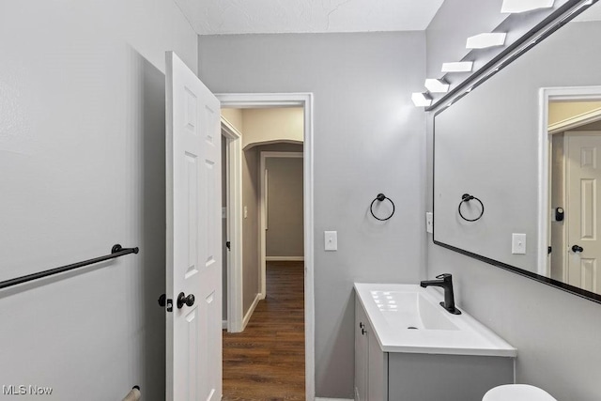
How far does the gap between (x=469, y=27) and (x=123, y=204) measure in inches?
69.7

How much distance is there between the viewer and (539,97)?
3.31 feet

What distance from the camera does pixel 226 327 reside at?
3.25 metres

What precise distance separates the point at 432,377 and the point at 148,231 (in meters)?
1.37

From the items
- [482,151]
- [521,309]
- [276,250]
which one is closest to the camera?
[521,309]

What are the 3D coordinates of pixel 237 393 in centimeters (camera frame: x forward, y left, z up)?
(219, 45, -138)

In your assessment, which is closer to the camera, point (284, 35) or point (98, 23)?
point (98, 23)

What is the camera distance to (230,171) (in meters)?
3.21

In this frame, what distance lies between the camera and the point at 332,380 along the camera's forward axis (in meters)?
2.04

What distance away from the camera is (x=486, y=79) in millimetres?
1322

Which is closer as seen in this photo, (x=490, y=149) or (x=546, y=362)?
(x=546, y=362)

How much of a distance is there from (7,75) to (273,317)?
3.32m

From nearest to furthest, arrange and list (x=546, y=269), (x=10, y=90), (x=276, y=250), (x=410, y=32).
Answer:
(x=10, y=90), (x=546, y=269), (x=410, y=32), (x=276, y=250)

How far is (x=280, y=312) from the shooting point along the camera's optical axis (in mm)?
3793

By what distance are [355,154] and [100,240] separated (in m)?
1.50

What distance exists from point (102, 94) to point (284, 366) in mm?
2337

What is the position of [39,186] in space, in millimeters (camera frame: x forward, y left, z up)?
(862, 734, 40)

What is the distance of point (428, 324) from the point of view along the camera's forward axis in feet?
5.45

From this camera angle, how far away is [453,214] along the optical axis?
1629 mm

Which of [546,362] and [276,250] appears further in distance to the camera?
[276,250]

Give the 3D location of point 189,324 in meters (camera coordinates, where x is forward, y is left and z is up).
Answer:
(1.50, 0.55, -0.61)

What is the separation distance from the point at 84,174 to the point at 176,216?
38 cm

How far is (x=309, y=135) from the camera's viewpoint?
203 cm
